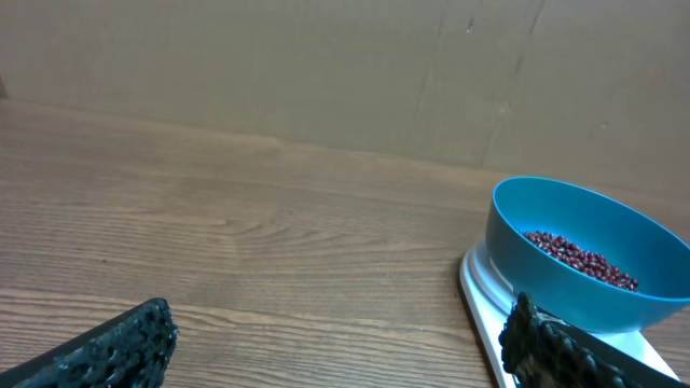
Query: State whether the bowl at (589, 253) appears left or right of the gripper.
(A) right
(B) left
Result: A
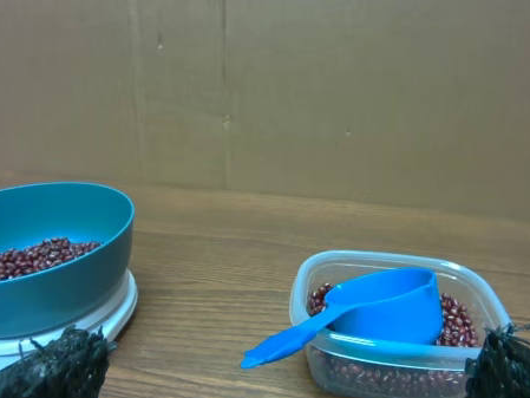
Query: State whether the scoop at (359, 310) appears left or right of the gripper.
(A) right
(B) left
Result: A
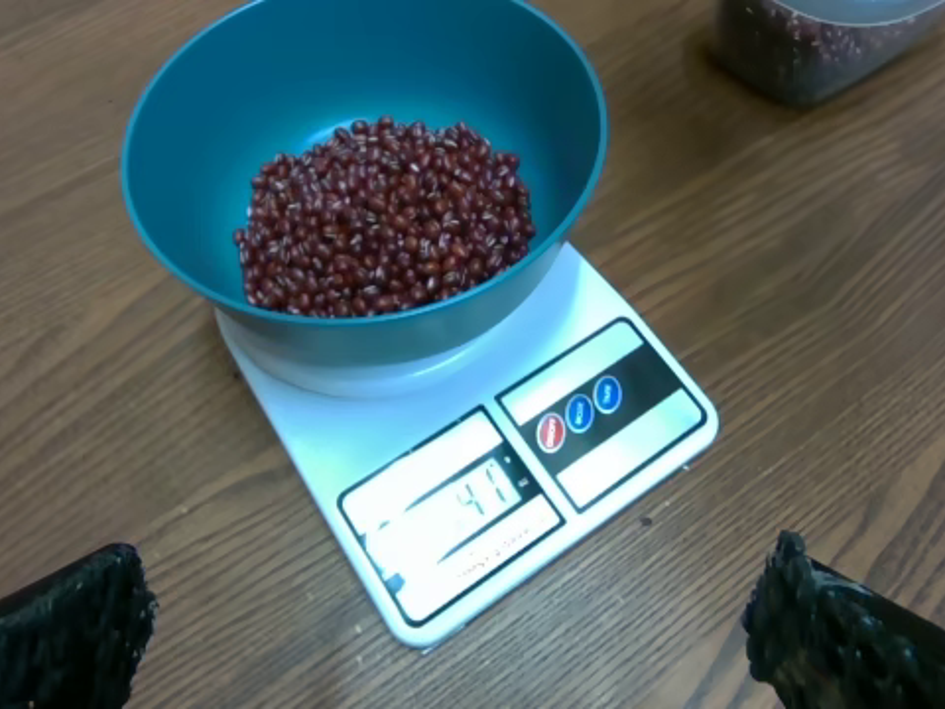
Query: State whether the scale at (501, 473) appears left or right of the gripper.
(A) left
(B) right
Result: B
